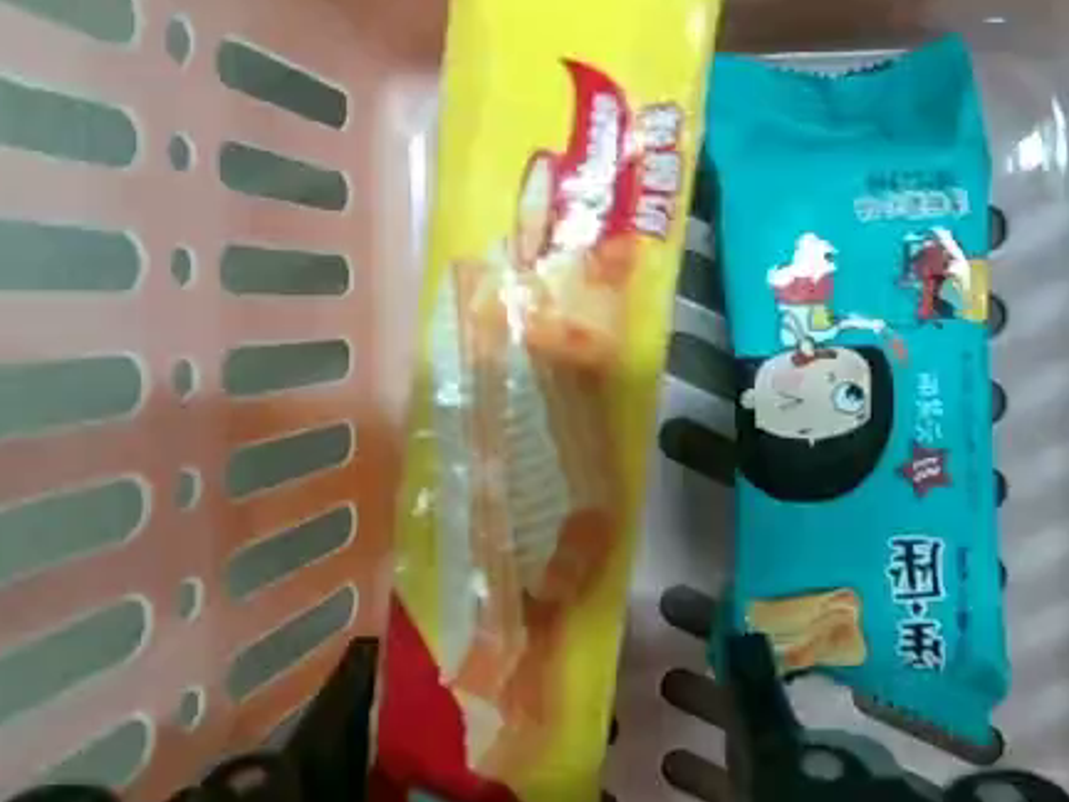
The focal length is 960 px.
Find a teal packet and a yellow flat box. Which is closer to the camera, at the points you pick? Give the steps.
Teal packet: pixel (859, 404), depth ≈ 16.8 cm
Yellow flat box: pixel (540, 355), depth ≈ 11.3 cm
Comparison: 11.3 < 16.8
Answer: yellow flat box
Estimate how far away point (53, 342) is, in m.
0.12
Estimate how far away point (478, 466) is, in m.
0.11
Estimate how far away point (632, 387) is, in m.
0.11
